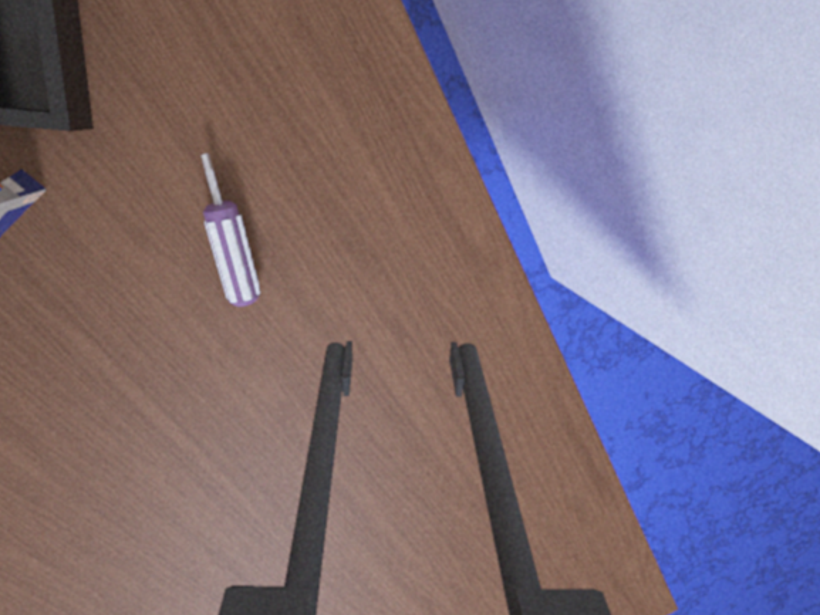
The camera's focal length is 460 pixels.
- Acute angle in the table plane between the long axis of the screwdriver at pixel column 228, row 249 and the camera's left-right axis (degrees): 84
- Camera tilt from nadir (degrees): 27
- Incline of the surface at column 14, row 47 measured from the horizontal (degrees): 0
